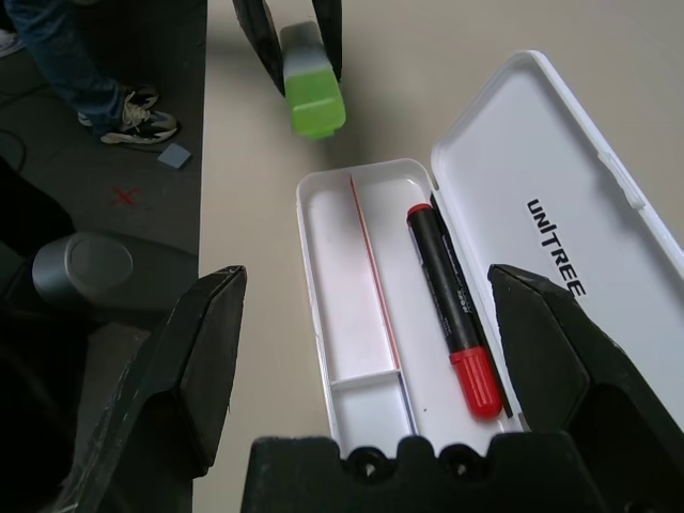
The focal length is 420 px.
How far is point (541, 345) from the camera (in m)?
0.09
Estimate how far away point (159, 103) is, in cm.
137.3
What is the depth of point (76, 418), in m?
0.36
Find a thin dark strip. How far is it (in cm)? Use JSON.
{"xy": [493, 367], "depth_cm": 20.3}
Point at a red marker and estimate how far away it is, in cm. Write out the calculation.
Pixel: (455, 309)
Edges: (414, 207), (492, 419)
Apparent span = √((492 - 414)² + (419 - 207)²) = 226 px
Actual span ≈ 12.1 cm
Depth = focal length × actual span / apparent span = 420 × 12.1 / 226 = 22.5 cm
